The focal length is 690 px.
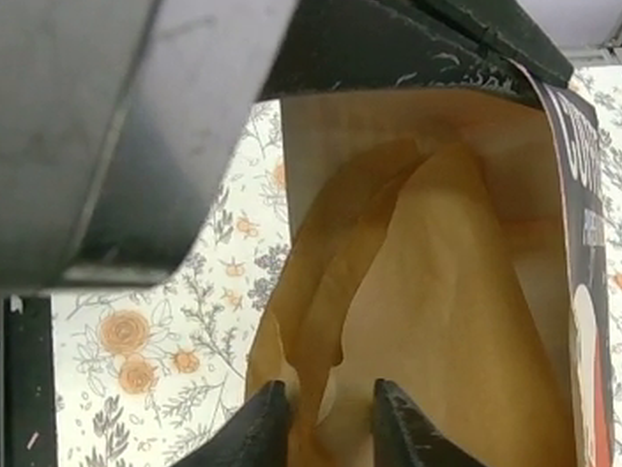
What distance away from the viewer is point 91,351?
542 millimetres

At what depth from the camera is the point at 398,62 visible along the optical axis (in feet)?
0.429

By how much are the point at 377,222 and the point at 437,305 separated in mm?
27

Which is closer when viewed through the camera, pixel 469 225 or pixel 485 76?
pixel 485 76

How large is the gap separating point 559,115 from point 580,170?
1.4 centimetres

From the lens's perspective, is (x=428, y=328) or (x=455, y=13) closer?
(x=455, y=13)

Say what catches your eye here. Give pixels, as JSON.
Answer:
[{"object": "filter bag", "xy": [585, 319]}]

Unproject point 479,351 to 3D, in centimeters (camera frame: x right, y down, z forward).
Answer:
(4.4, 3.0, 17.5)

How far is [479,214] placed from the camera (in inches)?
7.67

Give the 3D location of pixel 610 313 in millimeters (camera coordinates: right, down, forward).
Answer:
(270, 72, 610)

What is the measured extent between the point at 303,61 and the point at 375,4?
1.7cm

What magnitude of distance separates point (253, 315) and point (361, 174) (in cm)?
39.5

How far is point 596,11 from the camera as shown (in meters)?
0.843

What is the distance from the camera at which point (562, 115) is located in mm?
166

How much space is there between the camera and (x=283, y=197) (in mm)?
648

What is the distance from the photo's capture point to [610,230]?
2.182 feet

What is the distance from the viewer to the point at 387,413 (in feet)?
0.400

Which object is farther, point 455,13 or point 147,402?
point 147,402
